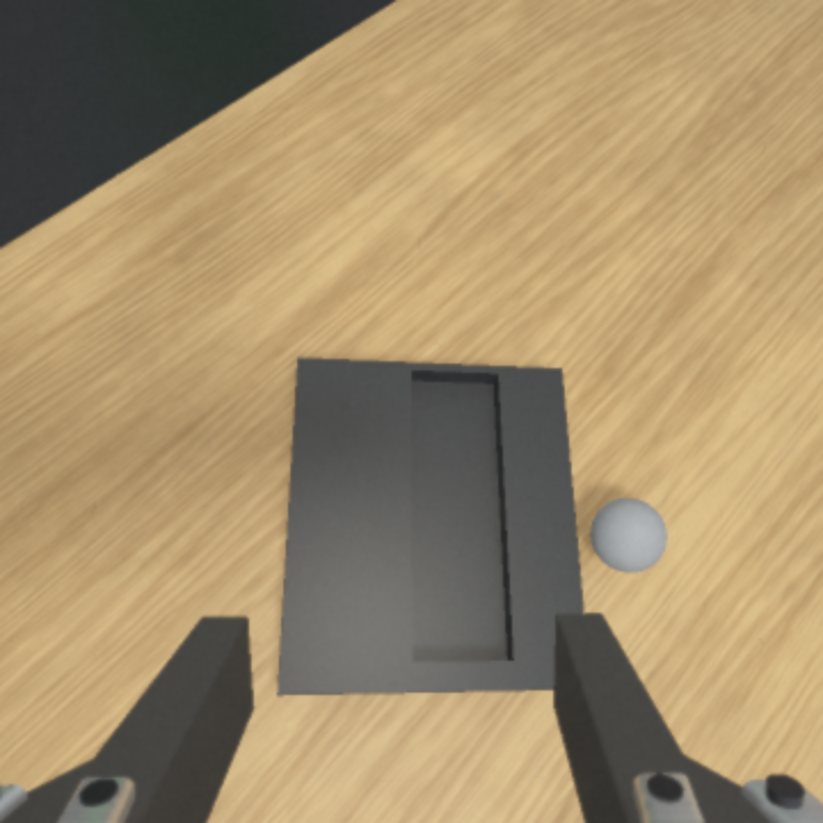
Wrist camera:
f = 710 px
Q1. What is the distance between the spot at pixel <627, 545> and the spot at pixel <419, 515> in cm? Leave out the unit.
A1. 11.1

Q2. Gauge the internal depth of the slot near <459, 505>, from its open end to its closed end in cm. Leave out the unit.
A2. 1.5

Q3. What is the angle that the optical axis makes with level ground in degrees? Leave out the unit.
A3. 68

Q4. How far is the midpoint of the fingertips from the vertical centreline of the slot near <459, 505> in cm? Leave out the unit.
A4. 9.9

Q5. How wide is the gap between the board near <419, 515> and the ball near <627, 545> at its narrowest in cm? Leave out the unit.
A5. 0.7

